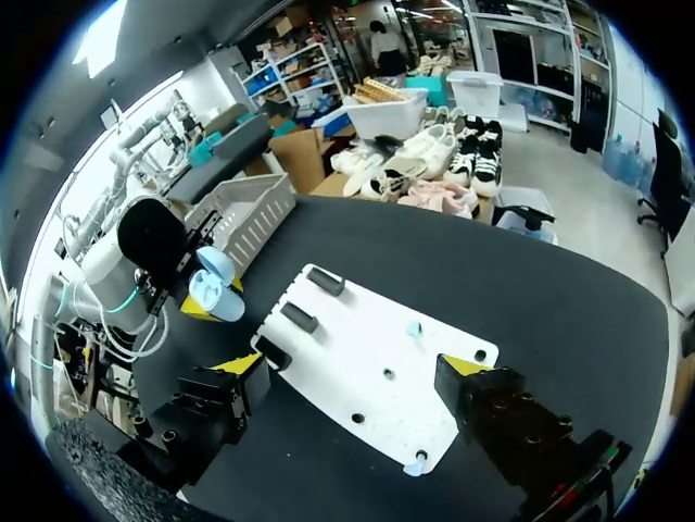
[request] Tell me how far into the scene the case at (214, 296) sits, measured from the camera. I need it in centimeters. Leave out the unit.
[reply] 14.1
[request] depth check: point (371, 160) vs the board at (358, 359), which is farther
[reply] point (371, 160)
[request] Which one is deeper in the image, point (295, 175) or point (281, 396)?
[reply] point (295, 175)
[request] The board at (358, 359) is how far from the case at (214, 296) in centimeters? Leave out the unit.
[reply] 17.5
